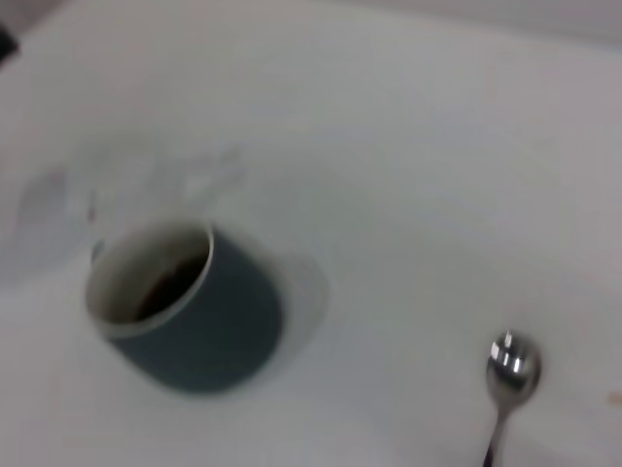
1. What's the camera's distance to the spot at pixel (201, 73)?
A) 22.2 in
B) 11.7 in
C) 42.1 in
A
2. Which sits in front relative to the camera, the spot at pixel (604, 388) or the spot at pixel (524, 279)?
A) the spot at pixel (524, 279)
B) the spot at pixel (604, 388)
B
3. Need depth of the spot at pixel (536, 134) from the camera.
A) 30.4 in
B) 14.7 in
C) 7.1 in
B
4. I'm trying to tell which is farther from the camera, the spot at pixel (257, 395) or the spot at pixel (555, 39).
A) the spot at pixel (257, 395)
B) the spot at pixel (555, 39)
B
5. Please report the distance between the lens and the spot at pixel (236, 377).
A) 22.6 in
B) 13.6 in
B
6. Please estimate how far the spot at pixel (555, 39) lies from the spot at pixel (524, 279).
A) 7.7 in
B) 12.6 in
A
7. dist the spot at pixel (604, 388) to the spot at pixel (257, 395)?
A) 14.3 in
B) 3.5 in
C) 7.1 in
C
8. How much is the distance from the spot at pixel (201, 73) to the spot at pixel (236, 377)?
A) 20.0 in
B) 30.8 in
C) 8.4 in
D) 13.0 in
D
